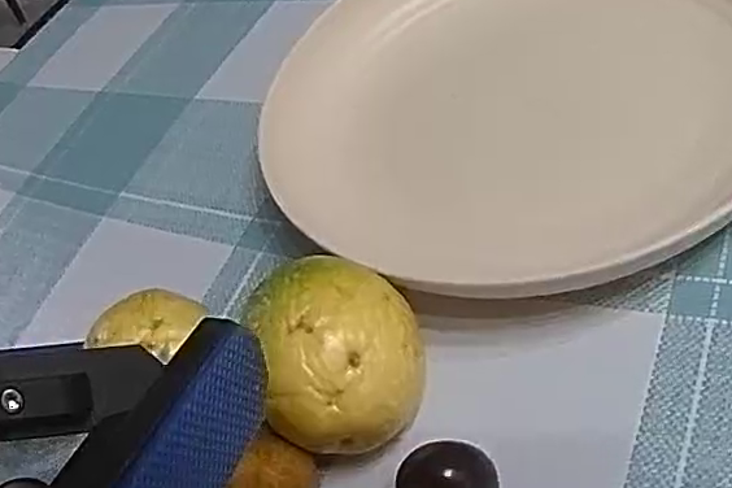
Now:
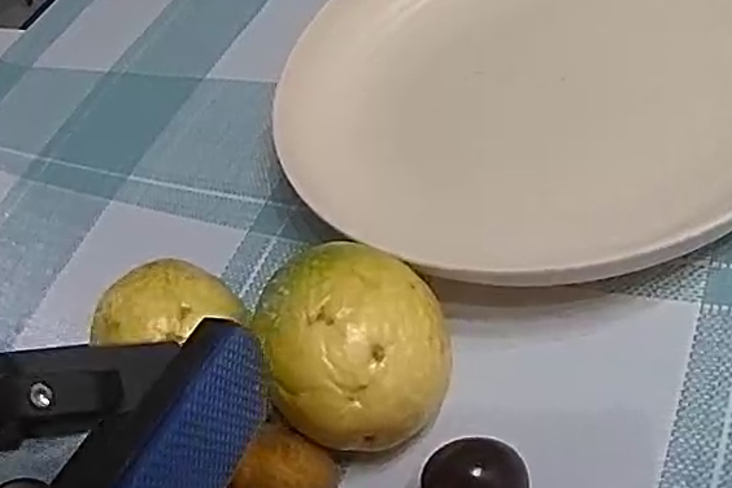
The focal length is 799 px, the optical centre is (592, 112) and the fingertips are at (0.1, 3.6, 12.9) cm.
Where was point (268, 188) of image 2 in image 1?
[254, 206]
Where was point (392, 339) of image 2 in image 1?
[368, 346]
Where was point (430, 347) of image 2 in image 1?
[404, 354]
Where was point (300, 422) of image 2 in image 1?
[281, 426]
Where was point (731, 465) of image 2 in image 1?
[693, 468]
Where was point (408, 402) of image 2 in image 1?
[384, 407]
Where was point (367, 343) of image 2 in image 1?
[344, 350]
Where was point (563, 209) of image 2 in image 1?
[536, 224]
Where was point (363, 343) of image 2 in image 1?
[340, 350]
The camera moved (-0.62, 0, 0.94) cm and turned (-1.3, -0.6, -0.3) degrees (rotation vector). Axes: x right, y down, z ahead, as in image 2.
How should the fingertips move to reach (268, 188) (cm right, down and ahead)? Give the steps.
Same point in image 1: (254, 206)
Lens distortion: too large to triangulate
Estimated depth ≈ 25.9 cm
Right of the camera ≈ -11.2 cm
Down from the camera ≈ 2.6 cm
From the fingertips = (right, down, depth) − fingertips = (-11.2, 2.6, 25.9) − (0.1, 3.6, 12.9) = (-11.3, -1.0, 13.0) cm
Is that point where the fingertips would close? no
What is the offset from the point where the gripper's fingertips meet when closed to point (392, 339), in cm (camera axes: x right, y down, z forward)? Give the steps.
Same point in image 1: (368, 346)
Lens distortion: too large to triangulate
Estimated depth ≈ 17.0 cm
Right of the camera ≈ -4.5 cm
Down from the camera ≈ 5.1 cm
From the fingertips = (right, down, depth) − fingertips = (-4.5, 5.1, 17.0) − (0.1, 3.6, 12.9) = (-4.6, 1.5, 4.1) cm
Is that point where the fingertips would close? no
